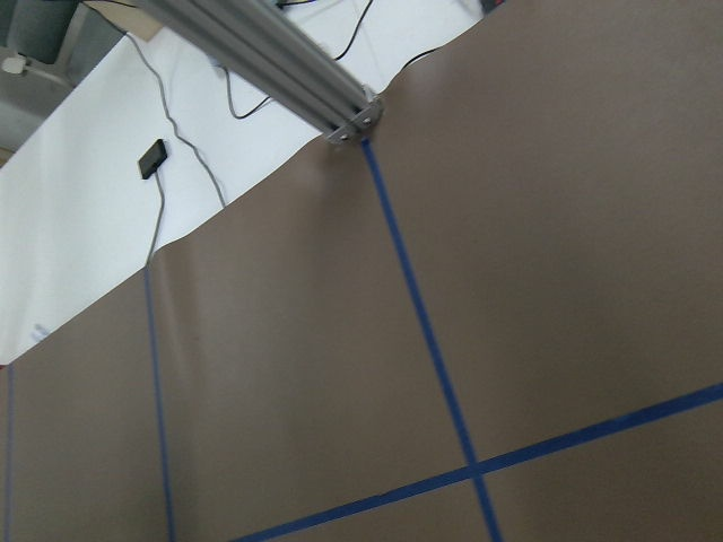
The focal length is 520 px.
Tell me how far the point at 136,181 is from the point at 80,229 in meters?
0.201

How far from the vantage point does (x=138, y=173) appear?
1044mm

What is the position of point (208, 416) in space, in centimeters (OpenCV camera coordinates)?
(-18.8, 18.1, 64.0)

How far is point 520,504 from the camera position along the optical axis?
421 mm

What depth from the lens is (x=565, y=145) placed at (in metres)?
0.458

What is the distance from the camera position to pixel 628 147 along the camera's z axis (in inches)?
16.87

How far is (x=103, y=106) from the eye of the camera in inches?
46.68

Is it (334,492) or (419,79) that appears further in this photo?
(419,79)

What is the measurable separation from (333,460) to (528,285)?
10.24 inches

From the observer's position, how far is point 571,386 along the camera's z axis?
41.8cm

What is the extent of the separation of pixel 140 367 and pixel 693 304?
66.6 cm

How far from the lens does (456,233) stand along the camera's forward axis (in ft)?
1.642

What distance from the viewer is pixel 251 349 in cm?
62.2

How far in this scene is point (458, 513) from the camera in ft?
1.467

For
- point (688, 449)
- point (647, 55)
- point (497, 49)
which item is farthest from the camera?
point (497, 49)

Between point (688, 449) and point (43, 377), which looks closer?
point (688, 449)

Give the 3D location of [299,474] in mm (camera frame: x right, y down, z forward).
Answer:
(-65, 216, 546)

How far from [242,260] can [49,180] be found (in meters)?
0.883

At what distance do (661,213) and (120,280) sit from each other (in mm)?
917

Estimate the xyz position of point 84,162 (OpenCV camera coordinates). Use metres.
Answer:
(-0.630, -0.243, 1.180)

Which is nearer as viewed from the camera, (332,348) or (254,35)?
(254,35)

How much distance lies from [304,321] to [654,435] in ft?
1.153

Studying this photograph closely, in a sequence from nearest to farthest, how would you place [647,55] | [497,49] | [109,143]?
[647,55]
[497,49]
[109,143]
